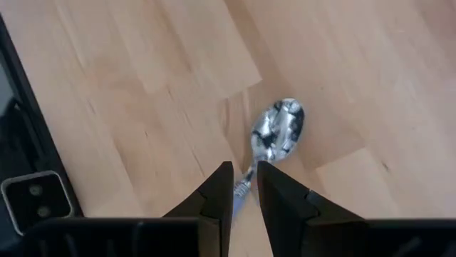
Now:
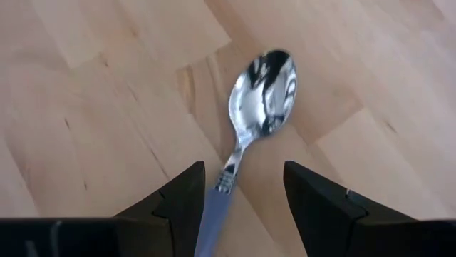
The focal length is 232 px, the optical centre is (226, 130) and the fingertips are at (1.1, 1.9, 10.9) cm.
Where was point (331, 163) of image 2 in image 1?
[324, 188]
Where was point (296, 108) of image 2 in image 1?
[305, 141]
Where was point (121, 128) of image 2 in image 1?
[178, 140]
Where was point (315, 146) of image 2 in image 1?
[315, 173]
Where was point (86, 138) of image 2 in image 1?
[157, 144]
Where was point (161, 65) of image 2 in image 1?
[207, 96]
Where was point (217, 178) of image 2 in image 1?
[237, 182]
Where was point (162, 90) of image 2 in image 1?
[207, 115]
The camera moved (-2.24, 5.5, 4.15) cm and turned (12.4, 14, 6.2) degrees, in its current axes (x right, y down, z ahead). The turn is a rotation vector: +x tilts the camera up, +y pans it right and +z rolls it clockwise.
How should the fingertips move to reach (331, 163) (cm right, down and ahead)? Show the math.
Same point in image 1: (324, 188)
Lens distortion: small
Corrected for the turn = (324, 188) rotated by (-12.4, -14, -6.2) degrees = (275, 230)
Disparity in y = 230 - 163 = 67 px
Pixels from centre = 230 - 130 = 100 px
Depth = (focal length · move down - pixels from centre · move ahead) / disparity = (232 · 5.5 - 100 · 4.15) / 67 = (1276 - 415) / 67 = 861 / 67 = 12.9 cm
Right of the camera = (x - centre x) · depth / focal length = (331 - 226) · 12.9 / 232 = 5.8 cm
Down from the camera = (y - centre y) · depth / focal length = (163 - 130) · 12.9 / 232 = 1.8 cm
Offset = (right, down, depth) - fingertips = (5.8, 1.8, 12.9) - (1.1, 1.9, 10.9) = (4.7, -0.1, 2.0) cm
If I closed now, would that point be between the fingertips? no
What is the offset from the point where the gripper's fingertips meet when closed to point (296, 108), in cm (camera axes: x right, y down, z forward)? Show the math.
Same point in image 1: (305, 141)
Lens distortion: small
Corrected for the turn = (305, 141) rotated by (-12.4, -14, -6.2) degrees = (250, 185)
Disparity in y = 185 - 108 = 77 px
Pixels from centre = 185 - 130 = 55 px
Depth = (focal length · move down - pixels from centre · move ahead) / disparity = (232 · 5.5 - 55 · 4.15) / 77 = (1276 - 228.25) / 77 = 1047.75 / 77 = 13.6 cm
Right of the camera = (x - centre x) · depth / focal length = (296 - 226) · 13.6 / 232 = 4.1 cm
Down from the camera = (y - centre y) · depth / focal length = (108 - 130) · 13.6 / 232 = -1.3 cm
Offset = (right, down, depth) - fingertips = (4.1, -1.3, 13.6) - (1.1, 1.9, 10.9) = (3.0, -3.2, 2.7) cm
If I closed now, would that point be between the fingertips? no
